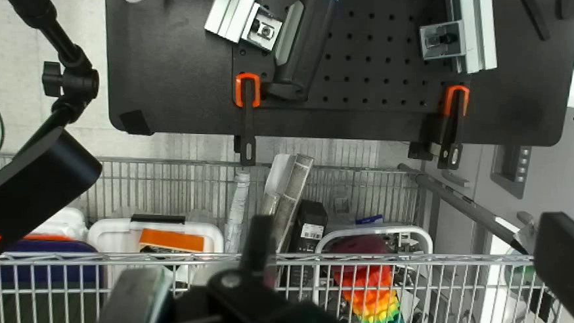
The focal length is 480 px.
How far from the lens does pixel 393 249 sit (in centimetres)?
125.1

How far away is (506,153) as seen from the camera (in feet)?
3.210

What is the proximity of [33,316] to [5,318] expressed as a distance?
0.099 metres

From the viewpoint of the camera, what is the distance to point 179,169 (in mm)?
1300

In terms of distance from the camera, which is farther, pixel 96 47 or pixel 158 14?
pixel 96 47

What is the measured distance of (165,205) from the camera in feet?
4.304

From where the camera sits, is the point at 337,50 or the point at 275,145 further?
the point at 275,145

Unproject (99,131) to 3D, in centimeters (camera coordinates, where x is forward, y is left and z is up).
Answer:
(131.4, 48.9, 7.7)

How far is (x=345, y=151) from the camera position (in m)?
1.393

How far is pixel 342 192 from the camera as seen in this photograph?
139.0 cm

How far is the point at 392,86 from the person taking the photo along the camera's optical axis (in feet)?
2.093

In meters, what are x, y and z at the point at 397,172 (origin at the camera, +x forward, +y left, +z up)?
(1.382, -0.321, -0.032)

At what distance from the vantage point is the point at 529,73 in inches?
26.26

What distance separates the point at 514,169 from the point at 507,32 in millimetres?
383

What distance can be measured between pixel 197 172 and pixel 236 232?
20.5cm

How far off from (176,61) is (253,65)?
0.304 ft

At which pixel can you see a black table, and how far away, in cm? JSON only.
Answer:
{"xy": [178, 90], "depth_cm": 60.9}

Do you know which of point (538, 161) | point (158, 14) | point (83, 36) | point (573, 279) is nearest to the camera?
point (573, 279)
